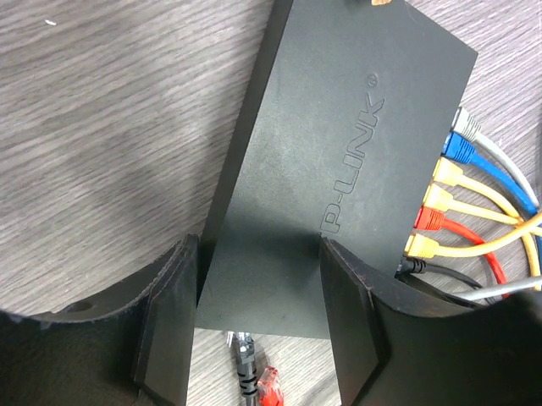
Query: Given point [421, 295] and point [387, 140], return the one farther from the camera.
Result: Point [387, 140].
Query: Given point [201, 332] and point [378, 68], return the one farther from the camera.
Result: Point [201, 332].
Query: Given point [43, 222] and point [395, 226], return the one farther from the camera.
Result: Point [395, 226].
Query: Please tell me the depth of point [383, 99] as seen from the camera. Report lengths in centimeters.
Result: About 14.5 cm.
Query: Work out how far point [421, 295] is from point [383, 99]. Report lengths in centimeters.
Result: About 9.3 cm.
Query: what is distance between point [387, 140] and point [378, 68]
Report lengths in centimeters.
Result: About 3.1 cm.
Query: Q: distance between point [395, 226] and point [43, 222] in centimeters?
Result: About 15.4 cm.
